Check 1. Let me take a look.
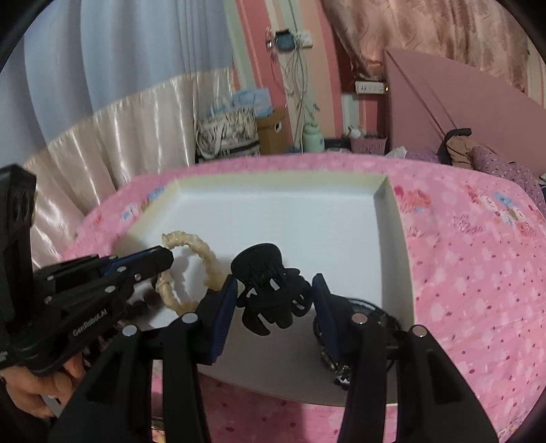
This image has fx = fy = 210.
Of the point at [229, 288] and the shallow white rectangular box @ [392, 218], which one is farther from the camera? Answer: The shallow white rectangular box @ [392, 218].
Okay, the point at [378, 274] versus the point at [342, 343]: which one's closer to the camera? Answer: The point at [342, 343].
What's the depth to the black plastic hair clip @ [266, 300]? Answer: 10 cm.
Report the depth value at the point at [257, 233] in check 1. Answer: 24 cm.
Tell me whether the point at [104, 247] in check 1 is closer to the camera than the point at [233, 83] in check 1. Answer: Yes.
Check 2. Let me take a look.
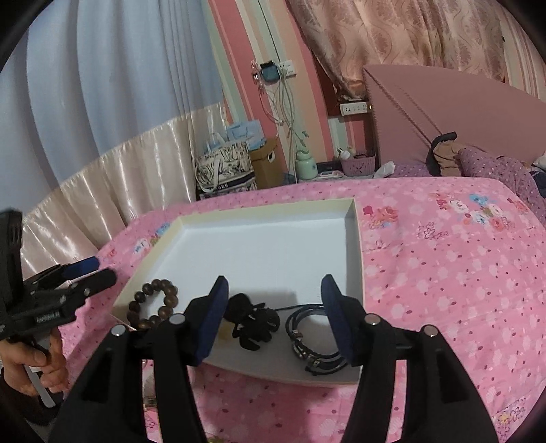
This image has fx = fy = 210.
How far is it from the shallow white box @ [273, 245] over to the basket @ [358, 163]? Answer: 89 cm.
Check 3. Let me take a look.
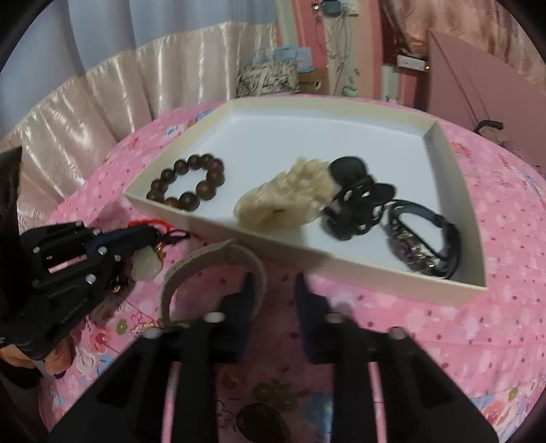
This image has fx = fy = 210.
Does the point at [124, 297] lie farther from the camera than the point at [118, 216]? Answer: No.
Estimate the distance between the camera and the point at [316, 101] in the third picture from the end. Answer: 93 cm.
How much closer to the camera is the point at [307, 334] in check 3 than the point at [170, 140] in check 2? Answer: 56 cm.
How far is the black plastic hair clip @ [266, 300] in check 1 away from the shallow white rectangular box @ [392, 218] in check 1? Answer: 16 cm.
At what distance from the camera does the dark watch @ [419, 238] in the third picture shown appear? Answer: 11 cm.
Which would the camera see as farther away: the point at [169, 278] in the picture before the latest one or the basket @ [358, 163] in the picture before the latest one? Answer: The basket @ [358, 163] in the picture before the latest one.
